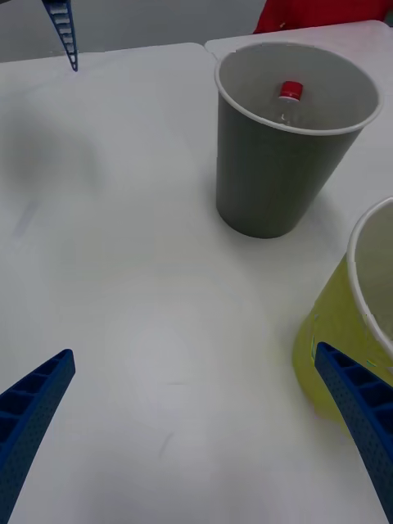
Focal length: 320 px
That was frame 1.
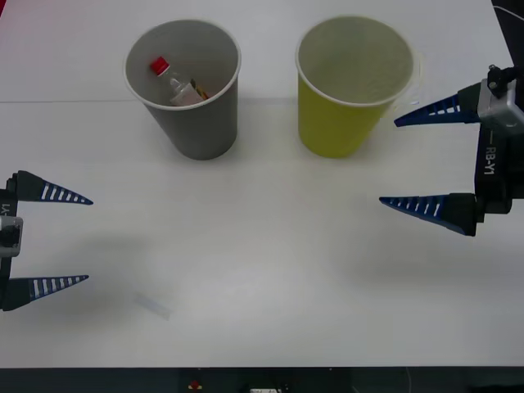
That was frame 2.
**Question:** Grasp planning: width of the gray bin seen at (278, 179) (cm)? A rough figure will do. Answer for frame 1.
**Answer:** It measures about 18 cm.

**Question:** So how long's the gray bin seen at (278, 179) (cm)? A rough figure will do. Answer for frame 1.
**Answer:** Around 25 cm long.

